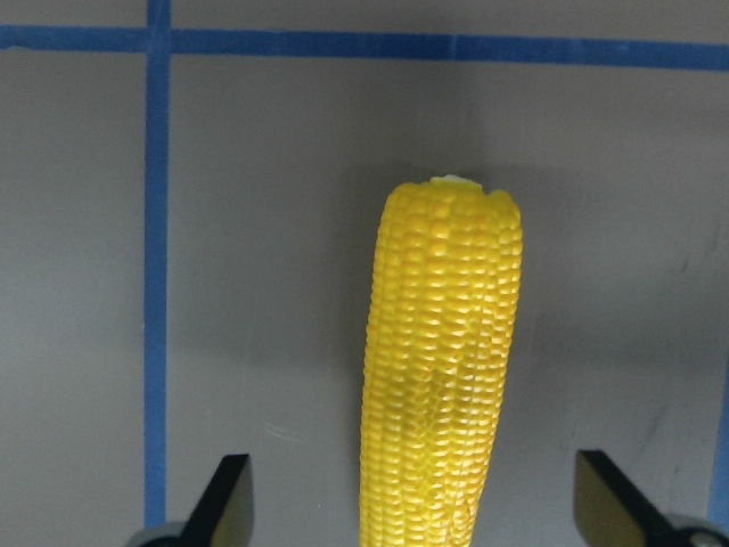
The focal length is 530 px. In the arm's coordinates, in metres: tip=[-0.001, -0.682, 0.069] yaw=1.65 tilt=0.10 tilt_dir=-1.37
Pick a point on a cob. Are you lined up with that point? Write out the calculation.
Cob: at (439, 365)
Where the gripper would land: (409, 443)
Error right in the image: about 0.009 m
Error up in the image: about 0.026 m
Image right, in the arm's axes = (cos(yaw), sin(yaw)) = (cos(1.65), sin(1.65)) = (-0.079, 0.997)
Image up, in the arm's axes = (-sin(yaw), cos(yaw)) = (-0.997, -0.079)
Move = error right * image right + error up * image up = 0.009 * (-0.079, 0.997) + 0.026 * (-0.997, -0.079) = (-0.027, 0.007) m
Target = tip + move = (-0.001, -0.682) + (-0.027, 0.007) = (-0.028, -0.675) m
Length of the move = sqrt((-0.027)^2 + 0.007^2) = 0.028 m
Lined up (within 0.02 m)? 0.028 >= 0.02, so no
